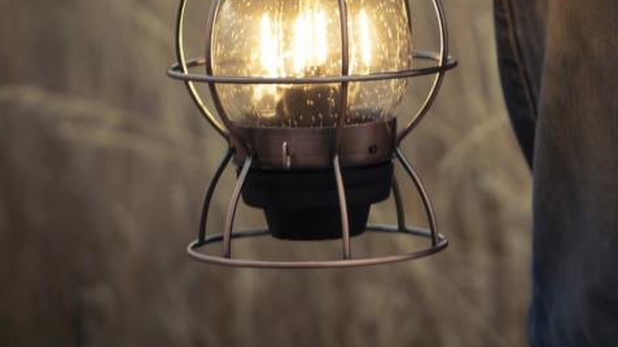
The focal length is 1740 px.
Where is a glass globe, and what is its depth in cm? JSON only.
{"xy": [307, 53], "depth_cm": 97.6}
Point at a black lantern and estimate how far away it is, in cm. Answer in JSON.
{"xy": [309, 45], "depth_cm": 97.7}
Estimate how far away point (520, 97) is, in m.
1.17
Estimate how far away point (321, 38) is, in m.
0.98
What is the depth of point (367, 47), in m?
0.99
